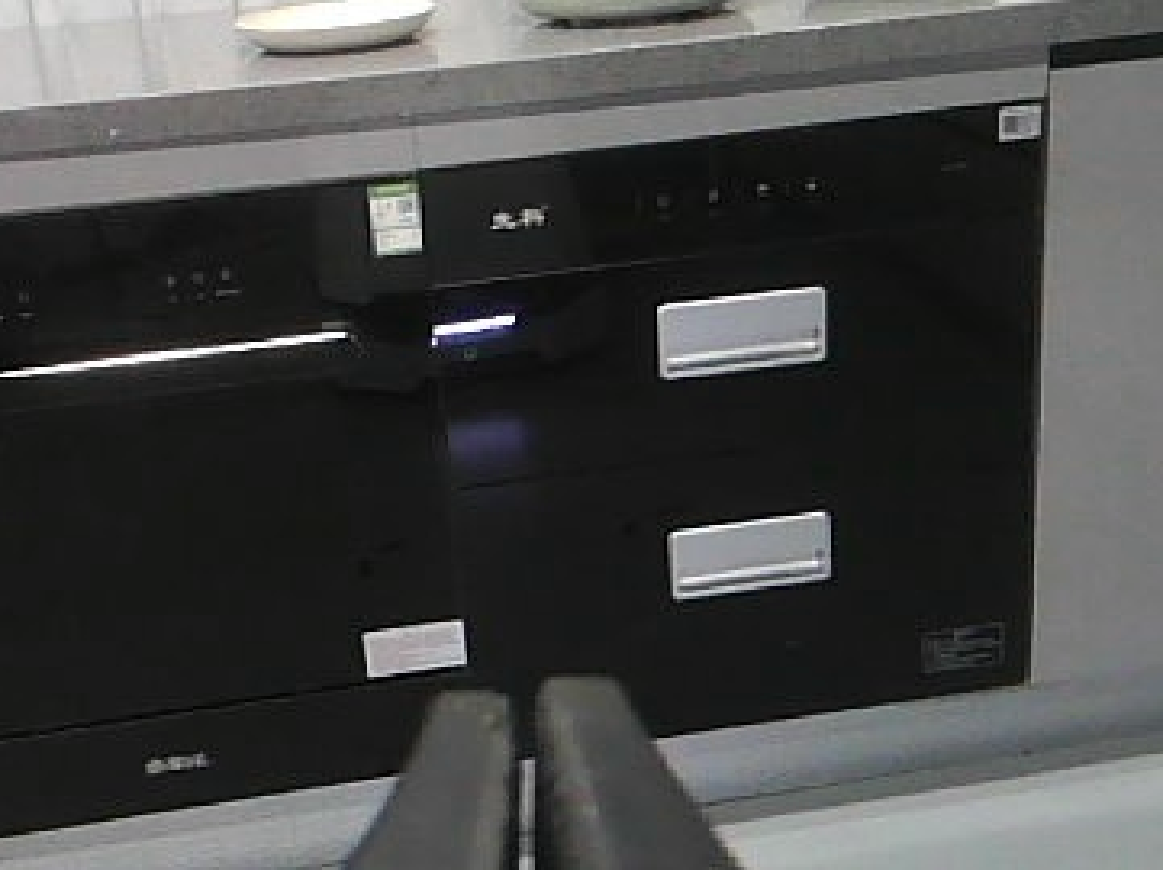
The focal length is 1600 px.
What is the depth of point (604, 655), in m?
1.62
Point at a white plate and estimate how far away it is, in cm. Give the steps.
Pixel: (343, 24)
Edge pixels: (240, 29), (423, 22)
Apparent size = sqrt((423 - 240)^2 + (29 - 22)^2) = 183 px
Real size: about 17.3 cm
Distance from the camera = focal length * real size / apparent size = 1600 * 17.3 / 183 = 151.3 cm
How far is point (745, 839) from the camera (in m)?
1.67
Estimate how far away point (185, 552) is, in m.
1.51
